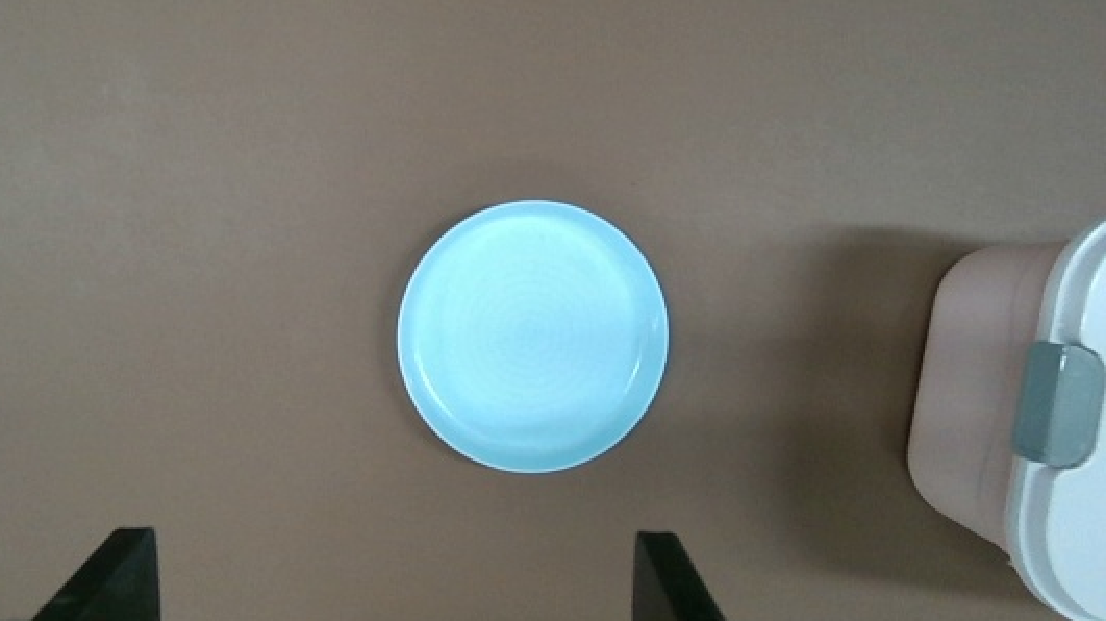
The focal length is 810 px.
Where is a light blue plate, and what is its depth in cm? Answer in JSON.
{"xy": [534, 334], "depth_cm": 56.5}
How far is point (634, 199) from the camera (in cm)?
57.2
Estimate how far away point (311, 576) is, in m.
0.56
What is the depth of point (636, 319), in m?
0.56
